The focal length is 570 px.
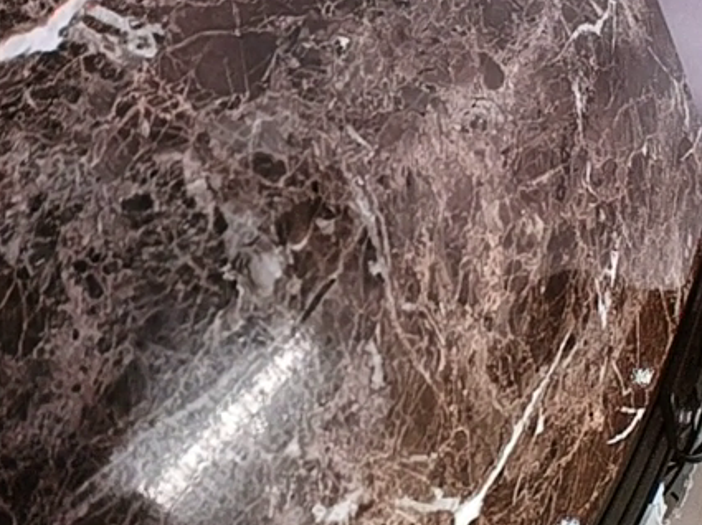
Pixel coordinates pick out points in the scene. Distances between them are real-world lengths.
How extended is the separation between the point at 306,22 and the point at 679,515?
0.472m

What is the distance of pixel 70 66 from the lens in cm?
11.7

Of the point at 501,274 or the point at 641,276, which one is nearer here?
the point at 501,274

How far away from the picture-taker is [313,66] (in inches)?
6.42

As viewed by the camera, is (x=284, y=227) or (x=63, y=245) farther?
(x=284, y=227)

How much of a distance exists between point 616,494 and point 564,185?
19.4 cm

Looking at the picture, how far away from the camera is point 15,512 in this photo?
10.6 cm

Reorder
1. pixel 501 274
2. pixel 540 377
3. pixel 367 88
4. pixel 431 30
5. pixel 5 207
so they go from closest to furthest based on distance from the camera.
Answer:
pixel 5 207, pixel 367 88, pixel 431 30, pixel 501 274, pixel 540 377

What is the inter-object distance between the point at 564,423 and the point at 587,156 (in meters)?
0.133

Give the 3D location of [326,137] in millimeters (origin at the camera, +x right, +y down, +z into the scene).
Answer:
(-7, -37, 165)

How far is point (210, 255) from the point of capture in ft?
0.463

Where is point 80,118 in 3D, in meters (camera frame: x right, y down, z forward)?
(-0.063, -0.034, 0.119)

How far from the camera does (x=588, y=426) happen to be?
0.273 metres

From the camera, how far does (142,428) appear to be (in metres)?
0.128

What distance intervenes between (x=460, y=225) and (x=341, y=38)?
0.256ft

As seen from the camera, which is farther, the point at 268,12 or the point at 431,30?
the point at 431,30

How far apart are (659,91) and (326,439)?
1.165 ft

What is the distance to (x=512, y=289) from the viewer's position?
22.5 cm

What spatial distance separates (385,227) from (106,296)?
0.296ft

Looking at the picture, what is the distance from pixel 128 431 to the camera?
0.411 ft

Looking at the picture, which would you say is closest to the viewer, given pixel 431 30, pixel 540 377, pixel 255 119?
pixel 255 119

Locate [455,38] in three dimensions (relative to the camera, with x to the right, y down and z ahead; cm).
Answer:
(4.2, -8.6, 20.7)

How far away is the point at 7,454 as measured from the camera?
10.6 cm
